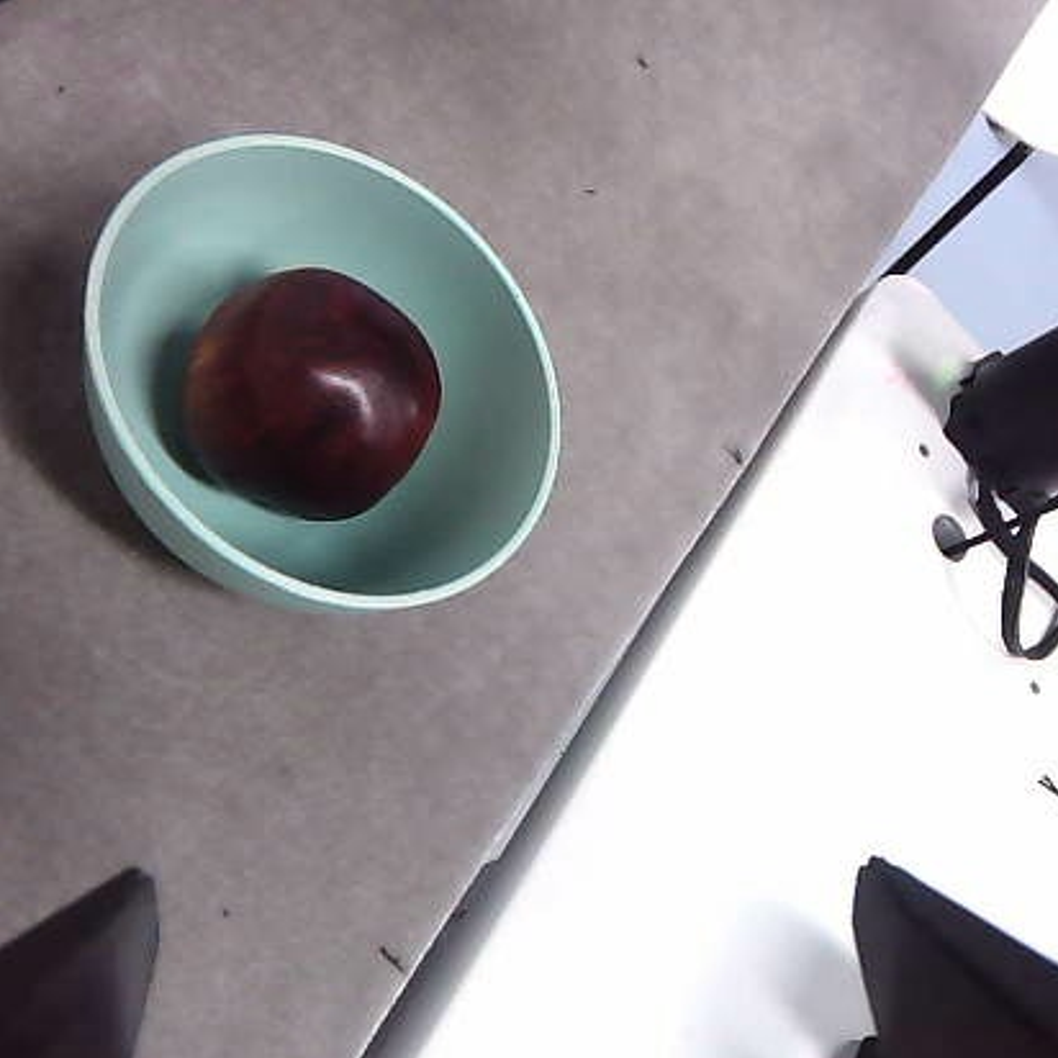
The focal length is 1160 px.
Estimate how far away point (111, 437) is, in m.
0.247
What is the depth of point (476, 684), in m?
0.337
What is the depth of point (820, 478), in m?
0.438
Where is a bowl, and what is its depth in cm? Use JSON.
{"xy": [504, 383], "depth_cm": 31.8}
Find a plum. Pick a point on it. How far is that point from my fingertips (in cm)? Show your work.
Where the fingertips would meet: at (519, 895), depth ≈ 12.3 cm
Plum: at (314, 394), depth ≈ 27.1 cm
Forward = object depth - fingertip depth = 27.1 - 12.3 = 14.8 cm
Right of the fingertips ≈ -4.6 cm
Down from the fingertips ≈ -8.1 cm
Total distance = √(forward² + right² + down²) = √(14.8² + (-4.6)² + (-8.1)²) = 17.5 cm
